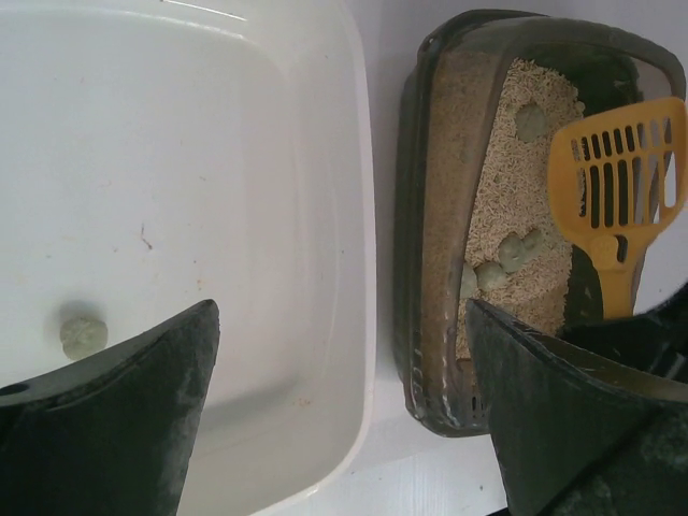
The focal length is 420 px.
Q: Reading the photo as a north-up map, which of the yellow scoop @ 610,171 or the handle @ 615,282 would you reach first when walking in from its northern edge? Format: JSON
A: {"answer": "the yellow scoop"}
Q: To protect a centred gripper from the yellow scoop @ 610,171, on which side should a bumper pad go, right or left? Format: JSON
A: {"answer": "right"}
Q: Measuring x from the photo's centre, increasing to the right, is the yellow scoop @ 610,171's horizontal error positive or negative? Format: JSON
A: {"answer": "positive"}
